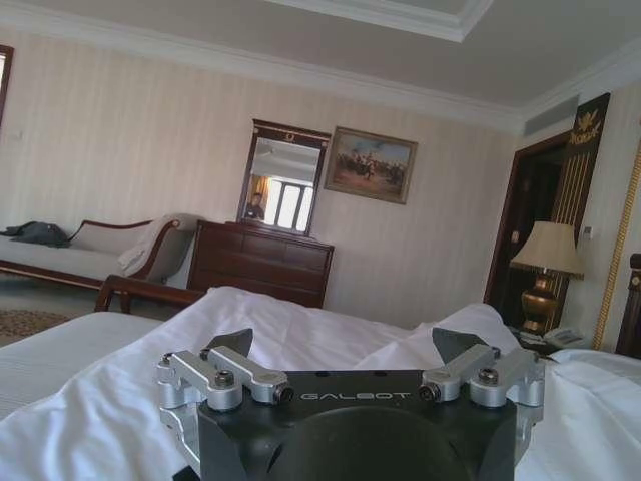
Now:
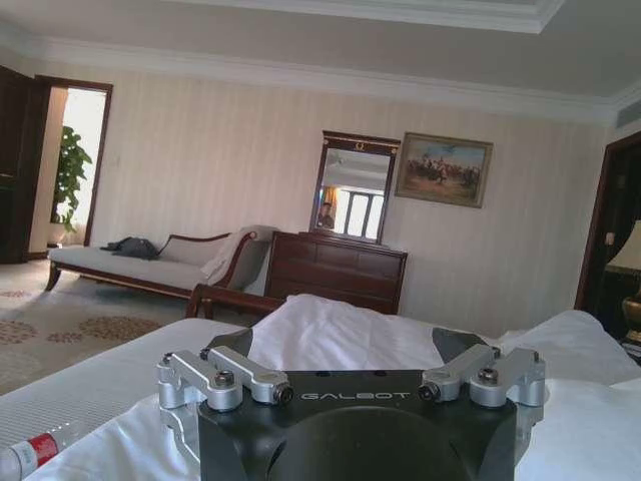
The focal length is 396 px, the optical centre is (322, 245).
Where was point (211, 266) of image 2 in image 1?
[129, 255]
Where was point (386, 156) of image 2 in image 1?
[316, 149]
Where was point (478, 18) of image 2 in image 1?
[406, 21]
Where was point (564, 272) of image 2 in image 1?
[476, 266]
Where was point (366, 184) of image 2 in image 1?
[296, 175]
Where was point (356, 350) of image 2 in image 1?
[270, 344]
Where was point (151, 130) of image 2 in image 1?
[62, 104]
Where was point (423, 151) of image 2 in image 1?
[352, 146]
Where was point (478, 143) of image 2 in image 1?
[404, 142]
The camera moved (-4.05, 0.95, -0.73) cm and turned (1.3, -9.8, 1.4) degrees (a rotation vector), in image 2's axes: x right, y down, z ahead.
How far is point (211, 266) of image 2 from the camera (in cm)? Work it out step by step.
In image 1: (129, 255)
Lens distortion: small
Corrected for the turn = (129, 255) rotated by (-1.3, 9.8, -1.4) degrees = (207, 267)
Disparity in x = 207 - 211 = -4 px, too small to triangulate
Depth by eye ≈ 340.4 cm
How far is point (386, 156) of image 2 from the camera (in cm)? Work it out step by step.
In image 1: (316, 149)
Lens distortion: small
Corrected for the turn = (316, 149) rotated by (-1.3, 9.8, -1.4) degrees = (382, 157)
Disparity in x = 382 - 386 = -4 px, too small to triangulate
Depth by eye ≈ 370.4 cm
